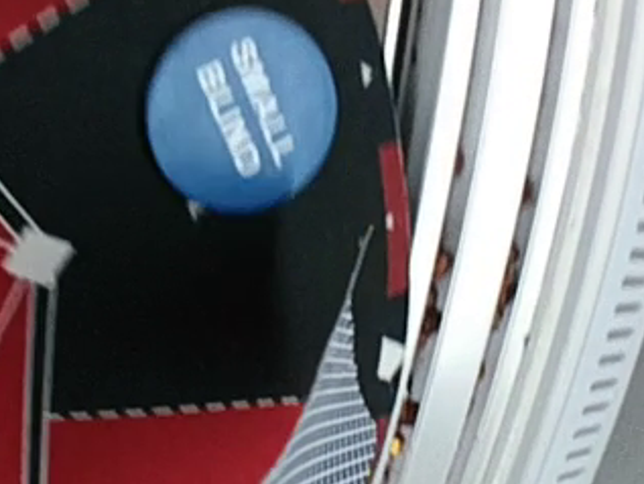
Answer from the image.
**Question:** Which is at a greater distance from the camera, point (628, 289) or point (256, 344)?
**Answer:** point (628, 289)

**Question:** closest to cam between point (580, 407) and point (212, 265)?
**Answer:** point (212, 265)

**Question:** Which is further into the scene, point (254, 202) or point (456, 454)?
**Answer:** point (456, 454)

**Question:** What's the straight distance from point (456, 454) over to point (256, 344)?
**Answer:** 4.0 in

